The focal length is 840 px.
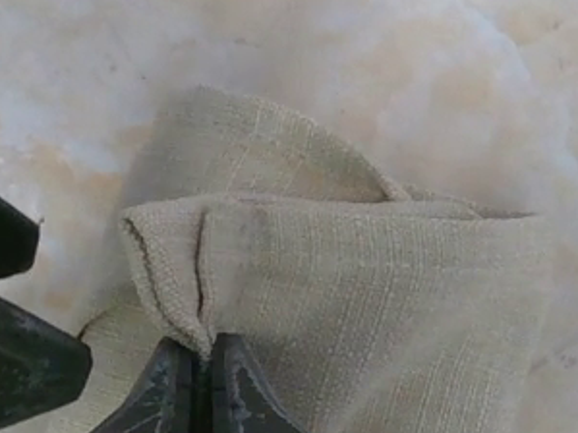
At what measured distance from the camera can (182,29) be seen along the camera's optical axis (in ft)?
0.673

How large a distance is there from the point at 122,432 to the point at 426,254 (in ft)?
0.233

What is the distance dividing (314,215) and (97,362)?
2.62 inches

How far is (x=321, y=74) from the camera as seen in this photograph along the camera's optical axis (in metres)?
0.200

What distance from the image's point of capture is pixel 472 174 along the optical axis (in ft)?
0.631

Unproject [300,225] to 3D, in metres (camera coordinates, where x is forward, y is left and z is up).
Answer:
(0.146, -0.002, -0.002)

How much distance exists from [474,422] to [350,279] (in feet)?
0.139

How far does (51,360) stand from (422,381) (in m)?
0.072

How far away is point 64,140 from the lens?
0.657ft

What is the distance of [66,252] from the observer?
19.4 cm

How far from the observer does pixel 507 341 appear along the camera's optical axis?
0.543ft

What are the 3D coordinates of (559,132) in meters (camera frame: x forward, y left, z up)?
(0.193, -0.061, 0.019)

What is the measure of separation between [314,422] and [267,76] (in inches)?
3.43

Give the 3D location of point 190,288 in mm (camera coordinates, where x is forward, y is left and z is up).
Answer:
(140, 17, -12)

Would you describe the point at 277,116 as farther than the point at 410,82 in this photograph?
No

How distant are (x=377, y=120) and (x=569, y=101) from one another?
0.142ft

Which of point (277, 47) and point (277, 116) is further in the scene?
point (277, 47)

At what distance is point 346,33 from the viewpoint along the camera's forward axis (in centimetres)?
20.2

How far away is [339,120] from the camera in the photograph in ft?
0.647

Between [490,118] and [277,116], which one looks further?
[490,118]

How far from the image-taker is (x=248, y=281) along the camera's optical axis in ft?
0.473
